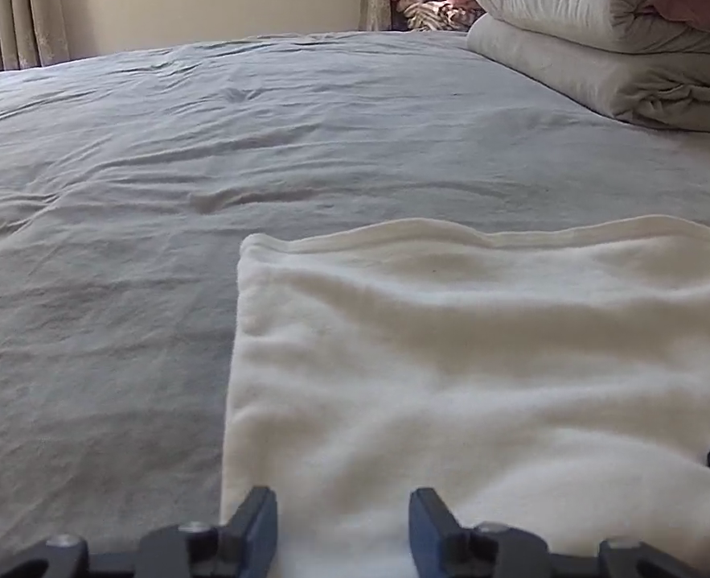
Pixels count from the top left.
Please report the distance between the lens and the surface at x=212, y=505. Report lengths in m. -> ~0.186 m
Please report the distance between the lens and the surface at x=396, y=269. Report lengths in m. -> ~0.301 m
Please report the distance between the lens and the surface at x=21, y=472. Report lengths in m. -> ~0.194 m
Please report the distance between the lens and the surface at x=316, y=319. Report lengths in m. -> ~0.246 m
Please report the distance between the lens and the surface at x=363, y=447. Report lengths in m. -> ~0.183 m
